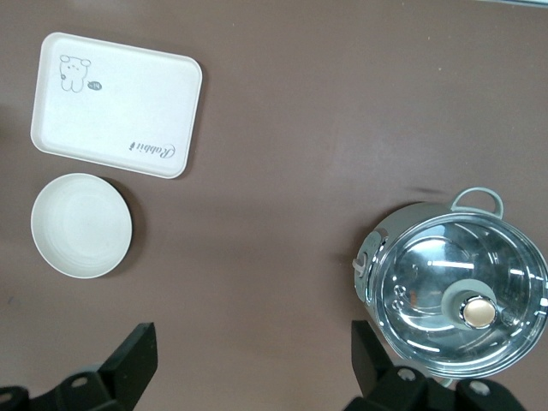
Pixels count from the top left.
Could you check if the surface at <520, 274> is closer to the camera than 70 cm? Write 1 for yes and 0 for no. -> 1
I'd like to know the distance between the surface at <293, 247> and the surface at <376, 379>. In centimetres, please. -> 49.9 cm
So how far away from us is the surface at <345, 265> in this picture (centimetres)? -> 60.5 cm
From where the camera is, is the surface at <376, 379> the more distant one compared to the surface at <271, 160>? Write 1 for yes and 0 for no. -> 0
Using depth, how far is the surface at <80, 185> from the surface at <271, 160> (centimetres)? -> 36.4 cm
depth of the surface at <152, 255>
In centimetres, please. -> 63.5 cm
